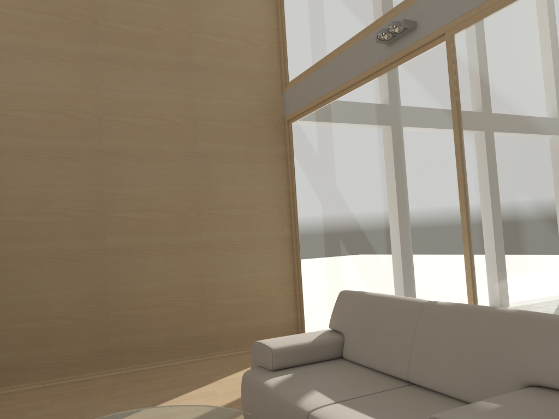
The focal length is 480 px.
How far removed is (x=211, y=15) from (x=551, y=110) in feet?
13.1

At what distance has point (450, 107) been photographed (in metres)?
3.52

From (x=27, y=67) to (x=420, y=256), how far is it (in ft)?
13.3

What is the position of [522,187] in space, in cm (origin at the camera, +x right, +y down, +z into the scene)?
(149, -14, 297)

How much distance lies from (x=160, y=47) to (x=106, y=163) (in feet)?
4.65

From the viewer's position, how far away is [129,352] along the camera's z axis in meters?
4.88

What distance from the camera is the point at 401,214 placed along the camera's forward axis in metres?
4.03

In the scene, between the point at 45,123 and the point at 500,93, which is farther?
the point at 45,123

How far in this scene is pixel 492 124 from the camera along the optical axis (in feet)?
10.4

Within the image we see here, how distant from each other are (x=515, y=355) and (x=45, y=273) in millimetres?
4128

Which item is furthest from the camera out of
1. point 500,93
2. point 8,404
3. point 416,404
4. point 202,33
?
point 202,33

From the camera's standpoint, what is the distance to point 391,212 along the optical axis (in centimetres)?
415

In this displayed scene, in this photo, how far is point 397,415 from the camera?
2122 mm

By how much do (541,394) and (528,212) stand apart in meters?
1.39

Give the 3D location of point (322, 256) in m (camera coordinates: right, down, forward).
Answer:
(0.46, 0.51, 5.22)

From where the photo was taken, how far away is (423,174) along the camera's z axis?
3786mm

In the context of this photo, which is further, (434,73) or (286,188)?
(286,188)

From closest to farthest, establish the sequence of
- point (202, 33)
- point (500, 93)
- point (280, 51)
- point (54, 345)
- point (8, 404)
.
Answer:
1. point (500, 93)
2. point (8, 404)
3. point (54, 345)
4. point (202, 33)
5. point (280, 51)

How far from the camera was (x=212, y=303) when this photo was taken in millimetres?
5291

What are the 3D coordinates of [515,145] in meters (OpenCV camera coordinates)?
(1.47, -0.40, 3.01)

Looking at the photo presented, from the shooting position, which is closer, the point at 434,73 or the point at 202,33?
the point at 434,73

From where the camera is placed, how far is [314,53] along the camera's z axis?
206 inches

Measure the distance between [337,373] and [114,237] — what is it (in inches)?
117
